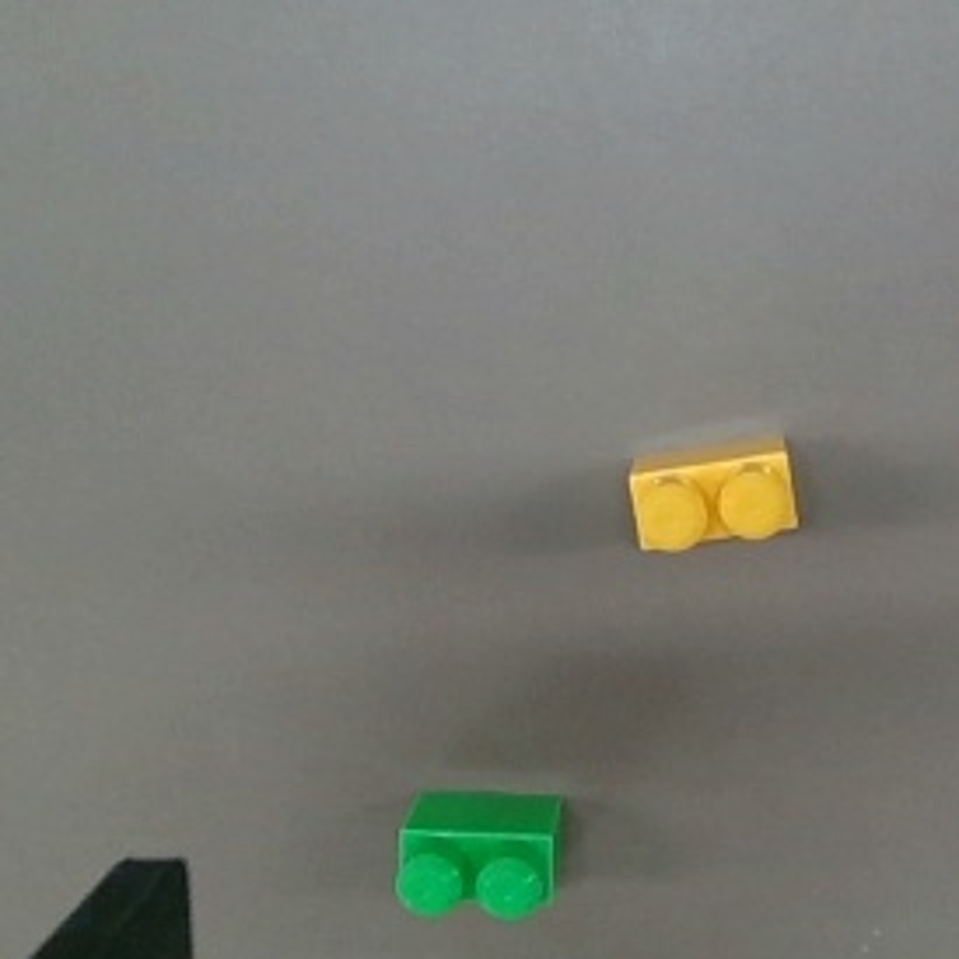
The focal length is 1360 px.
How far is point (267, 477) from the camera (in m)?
0.56
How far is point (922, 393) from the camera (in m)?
0.56
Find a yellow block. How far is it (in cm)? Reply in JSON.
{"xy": [715, 491], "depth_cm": 52.2}
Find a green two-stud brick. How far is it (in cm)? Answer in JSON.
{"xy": [488, 848], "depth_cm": 54.8}
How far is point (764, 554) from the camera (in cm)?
56.7
